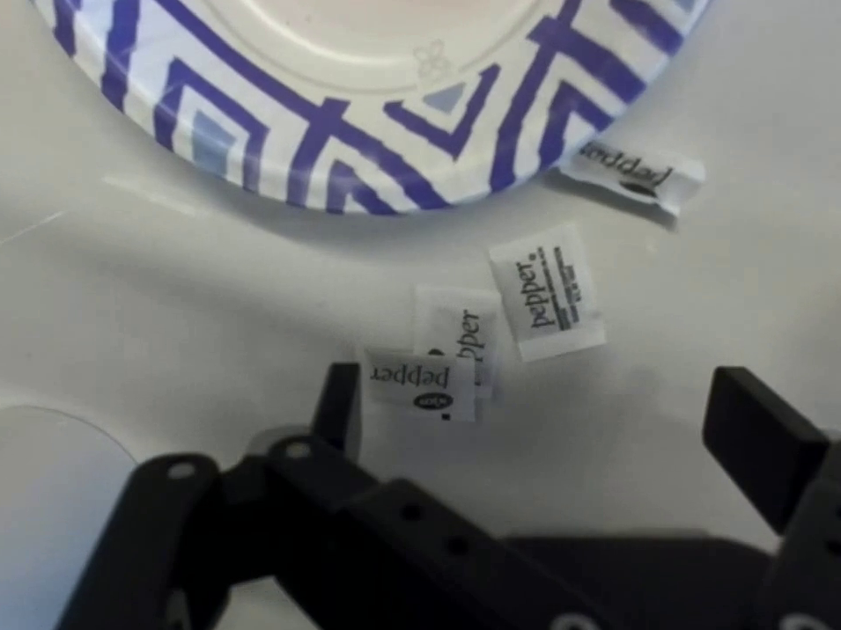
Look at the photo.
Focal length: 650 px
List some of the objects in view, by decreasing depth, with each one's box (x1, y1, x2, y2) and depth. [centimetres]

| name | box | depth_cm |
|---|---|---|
| white pepper packet | [362, 348, 476, 421] | 20.5 |
| white pepper packet | [414, 285, 502, 399] | 19.5 |
| white pepper packet | [490, 224, 607, 362] | 18.6 |
| white pepper packet | [558, 141, 706, 217] | 16.8 |
| blue patterned paper plate | [32, 0, 708, 214] | 15.9 |

